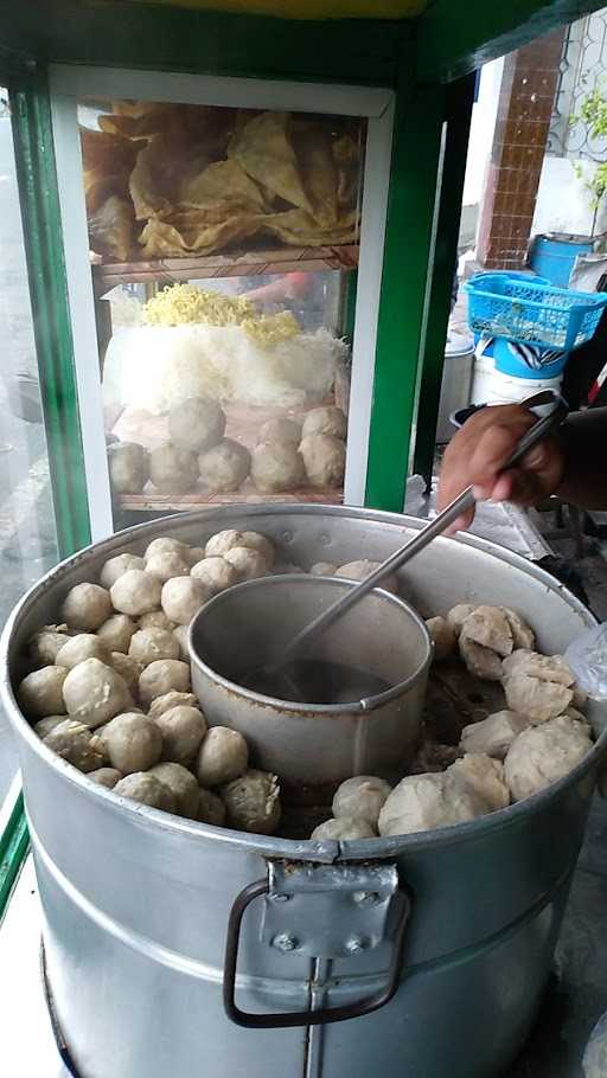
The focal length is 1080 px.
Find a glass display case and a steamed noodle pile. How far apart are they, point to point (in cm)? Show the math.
Glass display case: pixel (222, 284), depth: about 128.2 cm
Steamed noodle pile: pixel (217, 355), depth: about 128.7 cm
Gap across the image: about 8.4 cm
Depth gap = 128.7 - 128.2 = 0.5 cm
Distance = sqrt(gap across the image^2 + depth gap^2) = sqrt(8.4^2 + 0.5^2) = 8.4 cm
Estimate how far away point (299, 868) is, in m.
0.722
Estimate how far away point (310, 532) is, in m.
1.180
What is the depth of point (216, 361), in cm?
128.8
